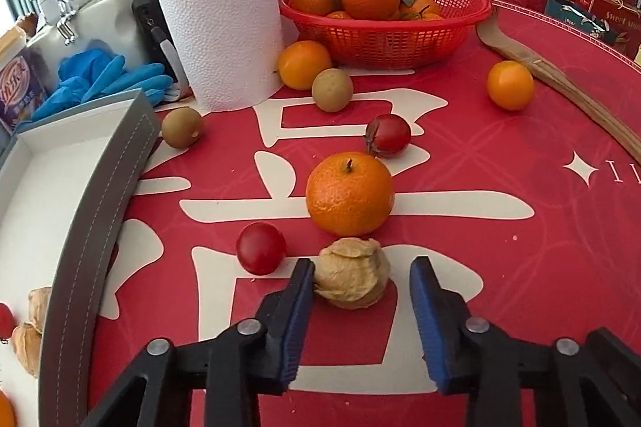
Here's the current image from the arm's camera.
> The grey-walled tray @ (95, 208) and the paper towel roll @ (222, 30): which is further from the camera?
The paper towel roll
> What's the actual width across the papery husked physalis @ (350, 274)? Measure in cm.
2.7 cm
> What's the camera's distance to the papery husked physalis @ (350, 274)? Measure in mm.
106 mm
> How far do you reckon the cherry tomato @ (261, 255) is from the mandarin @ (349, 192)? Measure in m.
0.042 m
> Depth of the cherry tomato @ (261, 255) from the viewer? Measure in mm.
115 mm
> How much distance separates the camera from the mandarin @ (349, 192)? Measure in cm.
11.9 cm
